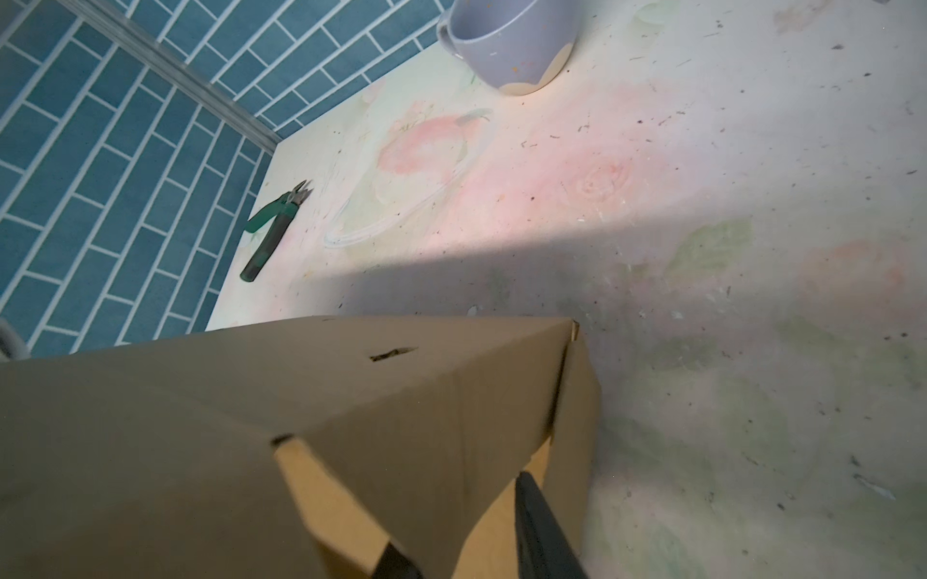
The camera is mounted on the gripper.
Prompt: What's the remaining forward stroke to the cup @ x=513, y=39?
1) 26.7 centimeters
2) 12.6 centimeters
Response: 1

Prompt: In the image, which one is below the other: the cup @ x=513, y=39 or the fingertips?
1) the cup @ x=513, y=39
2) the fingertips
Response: 2

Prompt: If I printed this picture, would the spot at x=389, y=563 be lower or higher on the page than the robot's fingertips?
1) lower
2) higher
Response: 1

